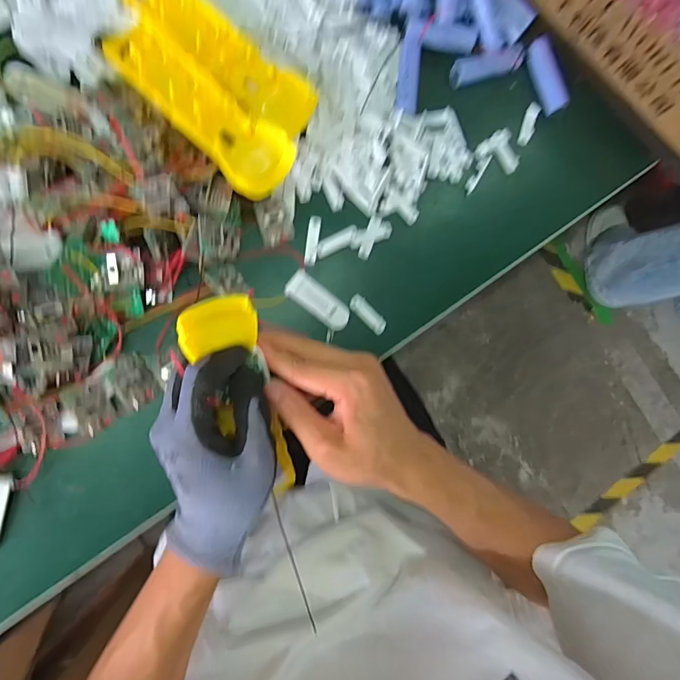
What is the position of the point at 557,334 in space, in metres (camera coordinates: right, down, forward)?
(0.606, -0.015, 1.161)

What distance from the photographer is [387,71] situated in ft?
1.170

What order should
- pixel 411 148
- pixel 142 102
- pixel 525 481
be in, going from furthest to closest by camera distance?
pixel 525 481 > pixel 411 148 > pixel 142 102

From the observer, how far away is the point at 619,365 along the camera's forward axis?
1214 mm

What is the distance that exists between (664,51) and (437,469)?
37.8 cm

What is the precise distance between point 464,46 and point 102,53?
29.8 cm

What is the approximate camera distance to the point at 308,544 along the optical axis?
15.01 inches

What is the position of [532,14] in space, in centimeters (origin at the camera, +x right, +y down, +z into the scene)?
(17.2, -29.0, 37.3)

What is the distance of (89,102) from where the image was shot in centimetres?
31.1

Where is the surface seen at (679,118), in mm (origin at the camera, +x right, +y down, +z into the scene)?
(303, -198, 373)

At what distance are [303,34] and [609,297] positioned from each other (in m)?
1.083

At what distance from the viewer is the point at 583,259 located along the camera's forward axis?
1.169 metres

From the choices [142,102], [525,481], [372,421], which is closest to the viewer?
[372,421]

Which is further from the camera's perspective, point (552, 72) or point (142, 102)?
point (552, 72)

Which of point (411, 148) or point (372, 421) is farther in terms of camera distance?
point (411, 148)

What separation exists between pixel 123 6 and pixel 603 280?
1.170 m

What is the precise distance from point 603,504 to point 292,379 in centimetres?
126.1

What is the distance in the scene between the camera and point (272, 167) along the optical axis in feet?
1.004

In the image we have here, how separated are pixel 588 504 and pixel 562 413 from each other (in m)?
0.262

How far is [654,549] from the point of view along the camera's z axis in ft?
3.850

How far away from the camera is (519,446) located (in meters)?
1.149

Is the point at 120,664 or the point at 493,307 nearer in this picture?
the point at 120,664

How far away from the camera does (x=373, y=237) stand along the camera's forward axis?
36.1cm
